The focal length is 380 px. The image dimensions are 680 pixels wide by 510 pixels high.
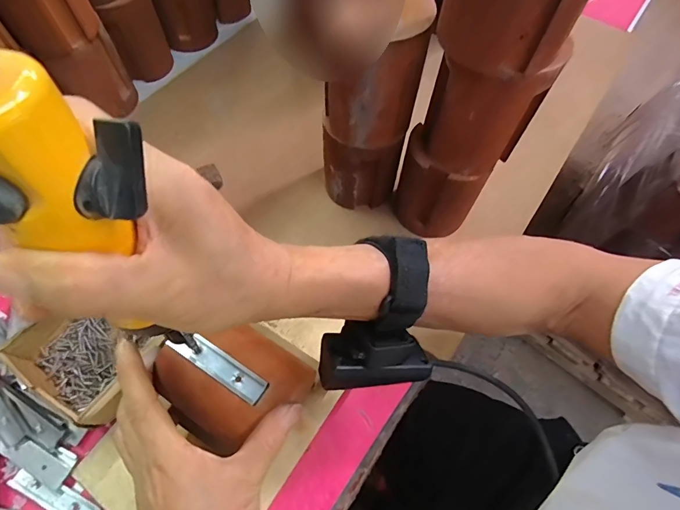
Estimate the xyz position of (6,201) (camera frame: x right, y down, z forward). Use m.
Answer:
(-0.087, -0.014, 0.099)

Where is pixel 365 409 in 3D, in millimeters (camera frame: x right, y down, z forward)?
(23, 138, 336)

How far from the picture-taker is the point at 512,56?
225mm

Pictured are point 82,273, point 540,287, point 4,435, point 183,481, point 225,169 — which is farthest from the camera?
point 225,169

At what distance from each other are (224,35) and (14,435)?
1.764 ft

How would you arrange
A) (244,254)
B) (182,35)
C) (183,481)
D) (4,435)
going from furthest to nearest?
1. (182,35)
2. (4,435)
3. (183,481)
4. (244,254)

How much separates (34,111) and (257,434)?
0.205 meters

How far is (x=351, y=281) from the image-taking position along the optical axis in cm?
20.3

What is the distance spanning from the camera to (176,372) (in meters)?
0.268

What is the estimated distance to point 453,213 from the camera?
37.6cm

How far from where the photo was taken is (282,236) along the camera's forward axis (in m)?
0.427

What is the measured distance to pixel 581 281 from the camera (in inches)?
9.56

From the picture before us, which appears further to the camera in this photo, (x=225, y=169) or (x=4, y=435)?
(x=225, y=169)

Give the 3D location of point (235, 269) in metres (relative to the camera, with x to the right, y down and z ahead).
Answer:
(-0.044, 0.006, 0.158)

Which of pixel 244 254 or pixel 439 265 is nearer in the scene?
pixel 244 254

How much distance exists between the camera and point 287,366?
10.98 inches

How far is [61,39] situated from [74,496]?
0.414m

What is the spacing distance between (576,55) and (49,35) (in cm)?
73.4

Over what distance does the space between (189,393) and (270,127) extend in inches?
13.05

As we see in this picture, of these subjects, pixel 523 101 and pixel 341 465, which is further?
pixel 341 465

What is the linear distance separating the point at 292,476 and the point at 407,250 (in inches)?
8.67

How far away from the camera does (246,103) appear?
49.1cm

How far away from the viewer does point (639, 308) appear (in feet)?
0.704
